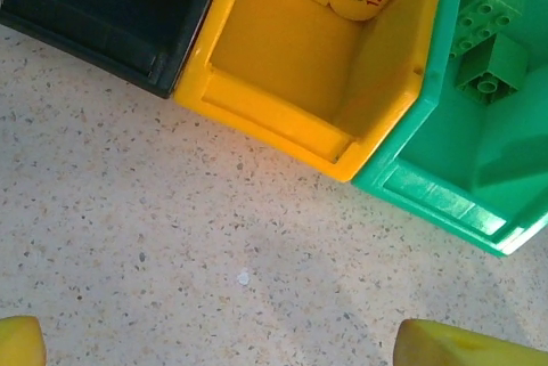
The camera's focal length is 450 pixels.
Suppose a robot drags the small green brick at x=493, y=68 a little to the left. Relative to the image, is that toward the centre or away from the centre?
(A) away from the centre
(B) toward the centre
(B)

For the quickest grab of the small green brick at x=493, y=68, should the gripper parked at the right or left edge of the picture be used?
(A) right
(B) left
(A)

